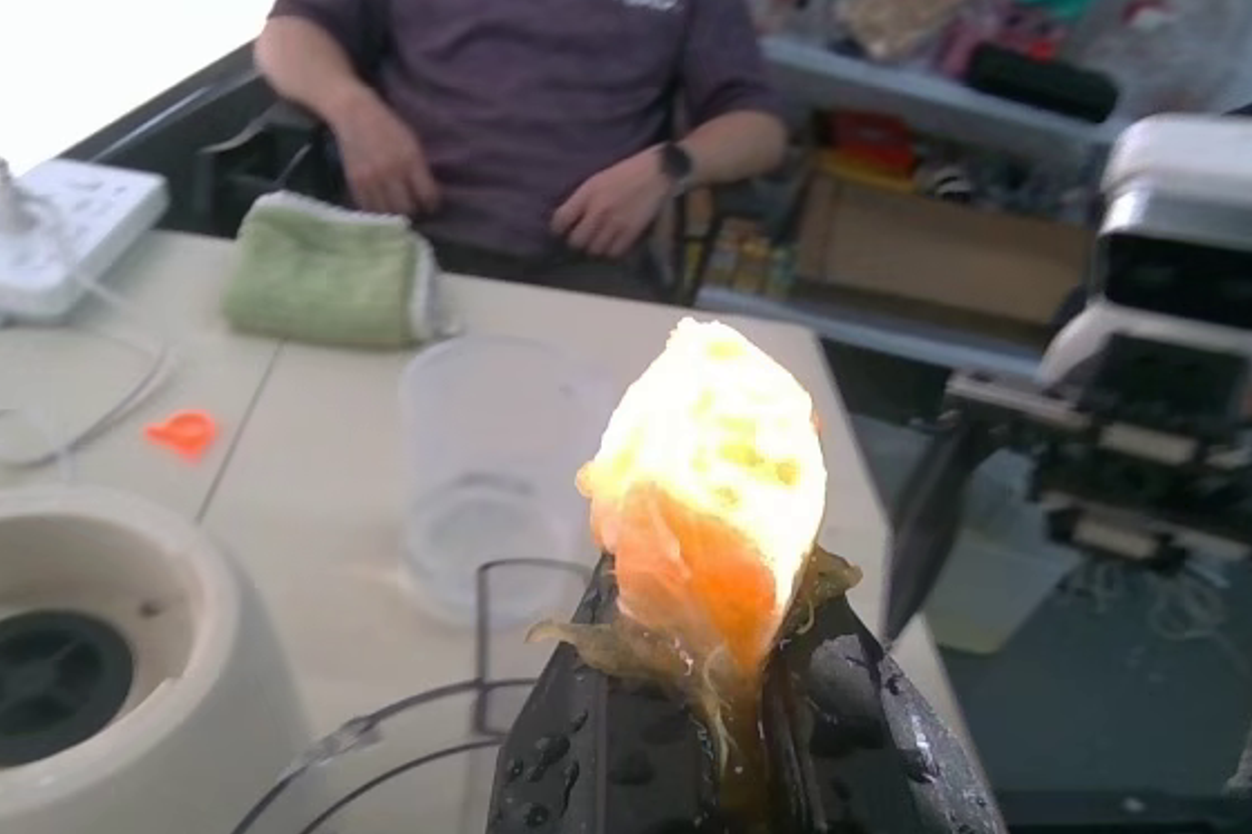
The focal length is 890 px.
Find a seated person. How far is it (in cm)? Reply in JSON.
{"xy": [513, 79], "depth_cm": 93.6}
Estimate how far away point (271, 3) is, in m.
0.927
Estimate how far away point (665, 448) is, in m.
0.076
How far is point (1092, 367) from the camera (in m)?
0.217
